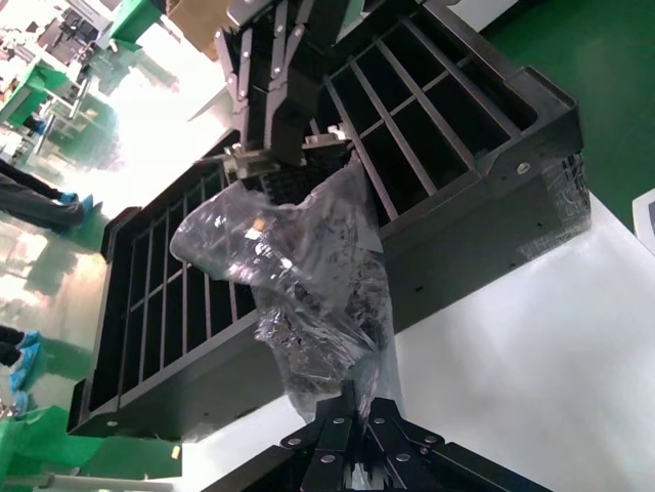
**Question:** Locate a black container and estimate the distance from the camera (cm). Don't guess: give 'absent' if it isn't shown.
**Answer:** column 440, row 154, 40.3 cm

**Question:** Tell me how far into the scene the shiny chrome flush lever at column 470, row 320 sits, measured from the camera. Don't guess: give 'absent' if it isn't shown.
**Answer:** absent

